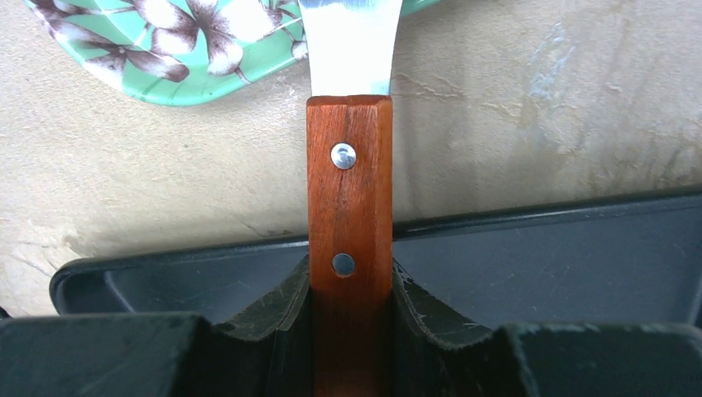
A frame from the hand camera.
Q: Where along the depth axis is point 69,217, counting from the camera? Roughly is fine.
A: Approx. 20 cm
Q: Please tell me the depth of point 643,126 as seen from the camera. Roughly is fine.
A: Approx. 13 cm
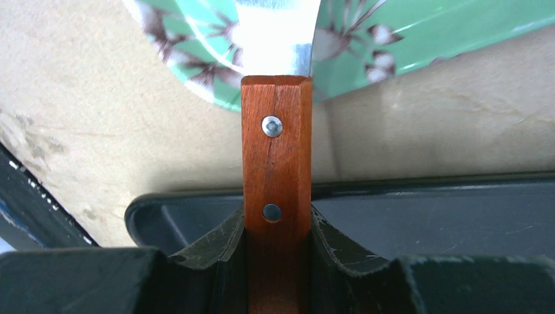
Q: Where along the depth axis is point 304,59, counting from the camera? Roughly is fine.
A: Approx. 11 cm
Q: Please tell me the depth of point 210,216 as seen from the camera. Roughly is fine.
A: Approx. 20 cm
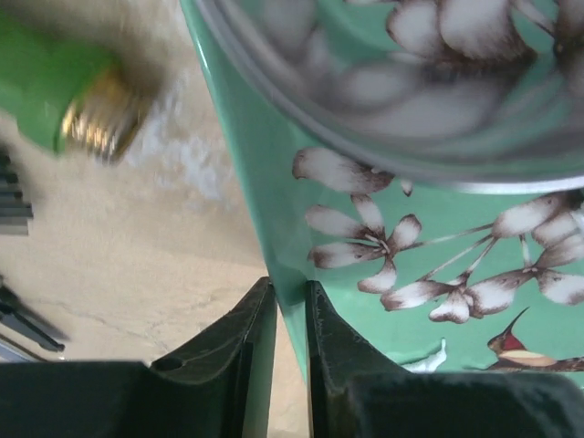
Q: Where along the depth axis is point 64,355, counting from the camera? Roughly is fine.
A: Approx. 30 cm
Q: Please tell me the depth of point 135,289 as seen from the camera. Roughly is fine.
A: Approx. 19 cm
